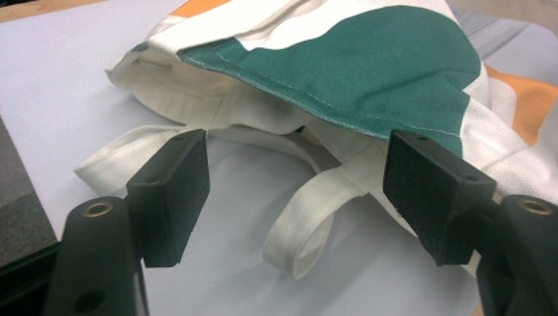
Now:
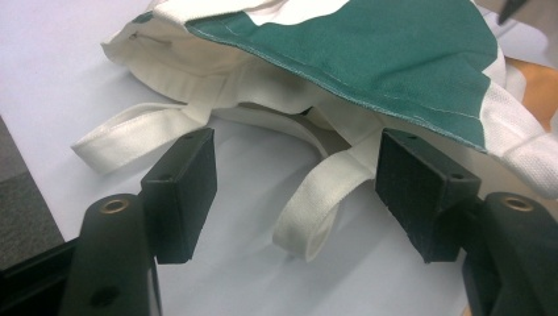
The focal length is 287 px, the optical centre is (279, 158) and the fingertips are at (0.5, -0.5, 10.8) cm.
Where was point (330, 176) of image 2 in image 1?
[317, 194]
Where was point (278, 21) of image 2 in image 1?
[267, 46]
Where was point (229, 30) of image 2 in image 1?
[220, 57]
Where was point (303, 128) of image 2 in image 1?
[296, 146]
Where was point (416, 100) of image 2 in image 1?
[397, 119]
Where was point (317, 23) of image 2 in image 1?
[305, 46]
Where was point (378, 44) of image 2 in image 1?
[362, 65]
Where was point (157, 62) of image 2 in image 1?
[158, 85]
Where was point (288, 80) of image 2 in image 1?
[276, 103]
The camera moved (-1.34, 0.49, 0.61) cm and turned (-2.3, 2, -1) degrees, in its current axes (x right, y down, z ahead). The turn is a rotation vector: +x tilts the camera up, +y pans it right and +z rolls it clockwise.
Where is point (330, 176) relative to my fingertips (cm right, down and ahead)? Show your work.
In image 1: (317, 194)
Lens distortion: small
Without the rotation = (317, 194) rotated by (2.3, -2, 1) degrees = (306, 183)
Shift in x = 306 - 330 = -24 px
Pixels from centre = 306 - 279 = 27 px
Depth = (focal length · move right - pixels from centre · move ahead) / shift = (287 · (-1.34) - 27 · 0.61) / (-24) = (-384.58 - 16.47) / (-24) = -401.05 / (-24) = 16.7 cm
Right of the camera = (x - centre x) · depth / focal length = (330 - 279) · 16.7 / 287 = 3.0 cm
Down from the camera = (y - centre y) · depth / focal length = (176 - 158) · 16.7 / 287 = 1.0 cm
From the fingertips = (right, down, depth) - fingertips = (3.0, 1.0, 16.7) - (0.5, -0.5, 10.8) = (2.5, 1.5, 5.9) cm
Is that point where the fingertips would close? no
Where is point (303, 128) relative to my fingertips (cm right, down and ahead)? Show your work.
In image 1: (296, 146)
Lens distortion: small
Without the rotation = (296, 146) rotated by (2.3, -2, 1) degrees = (286, 135)
Shift in x = 286 - 303 = -17 px
Pixels from centre = 286 - 279 = 7 px
Depth = (focal length · move right - pixels from centre · move ahead) / shift = (287 · (-1.34) - 7 · 0.61) / (-17) = (-384.58 - 4.27) / (-17) = -388.85 / (-17) = 22.9 cm
Right of the camera = (x - centre x) · depth / focal length = (303 - 279) · 22.9 / 287 = 1.9 cm
Down from the camera = (y - centre y) · depth / focal length = (128 - 158) · 22.9 / 287 = -2.4 cm
From the fingertips = (right, down, depth) - fingertips = (1.9, -2.4, 22.9) - (0.5, -0.5, 10.8) = (1.4, -1.9, 12.1) cm
Is that point where the fingertips would close? no
